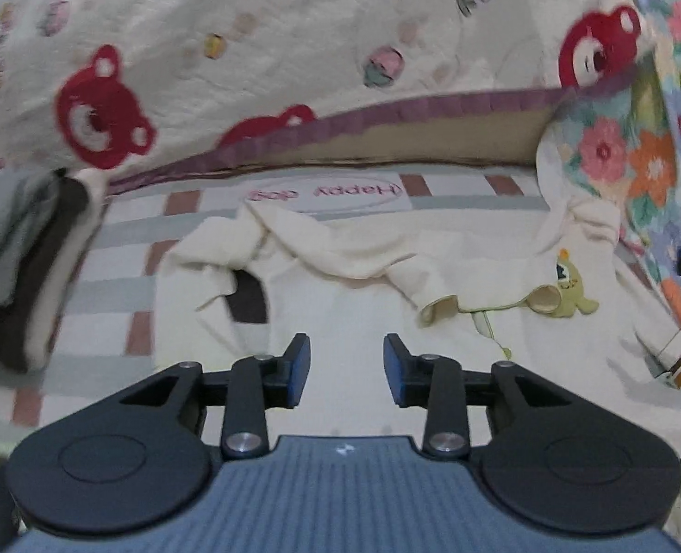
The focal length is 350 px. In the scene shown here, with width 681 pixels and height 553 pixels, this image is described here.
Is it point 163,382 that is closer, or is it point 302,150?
point 163,382

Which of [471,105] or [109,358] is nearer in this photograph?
[109,358]

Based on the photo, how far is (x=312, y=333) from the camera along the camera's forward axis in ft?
1.35

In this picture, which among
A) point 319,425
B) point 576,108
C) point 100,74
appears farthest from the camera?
point 576,108

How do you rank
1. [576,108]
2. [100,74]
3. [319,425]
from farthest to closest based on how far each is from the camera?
[576,108] > [100,74] > [319,425]

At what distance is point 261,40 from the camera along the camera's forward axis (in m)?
0.45

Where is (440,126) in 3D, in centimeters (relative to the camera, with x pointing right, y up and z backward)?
(19.2, 28.6, -59.7)

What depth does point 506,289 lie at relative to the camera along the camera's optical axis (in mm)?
457

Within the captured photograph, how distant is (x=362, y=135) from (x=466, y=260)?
304mm

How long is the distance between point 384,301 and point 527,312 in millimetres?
210

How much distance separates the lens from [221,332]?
41.1 cm

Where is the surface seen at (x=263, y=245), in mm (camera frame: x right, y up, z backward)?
(-110, 43, -487)

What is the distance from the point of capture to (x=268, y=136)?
0.58 m

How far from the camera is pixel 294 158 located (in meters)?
0.63

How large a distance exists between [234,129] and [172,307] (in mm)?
339

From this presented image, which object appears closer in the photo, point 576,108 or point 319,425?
point 319,425

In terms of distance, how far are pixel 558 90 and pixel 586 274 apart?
0.35 m

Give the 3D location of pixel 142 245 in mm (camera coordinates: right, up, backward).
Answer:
(-326, 49, -500)

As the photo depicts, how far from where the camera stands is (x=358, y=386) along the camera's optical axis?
1.210ft

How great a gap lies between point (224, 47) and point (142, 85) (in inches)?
6.49

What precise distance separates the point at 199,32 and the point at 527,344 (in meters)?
0.68

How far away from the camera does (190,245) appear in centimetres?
46.1

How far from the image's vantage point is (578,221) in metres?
0.55
